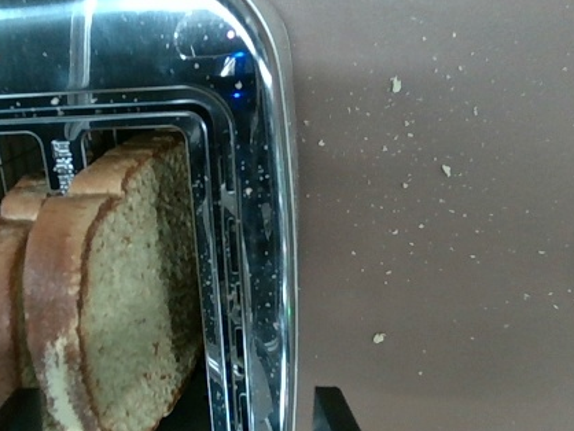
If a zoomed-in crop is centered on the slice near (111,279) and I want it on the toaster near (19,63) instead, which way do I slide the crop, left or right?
Left.
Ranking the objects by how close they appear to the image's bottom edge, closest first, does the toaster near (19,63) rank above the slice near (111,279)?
No.
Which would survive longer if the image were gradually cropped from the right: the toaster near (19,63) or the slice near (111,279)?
The toaster.
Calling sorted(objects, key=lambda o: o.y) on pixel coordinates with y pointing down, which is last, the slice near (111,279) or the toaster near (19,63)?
The slice.
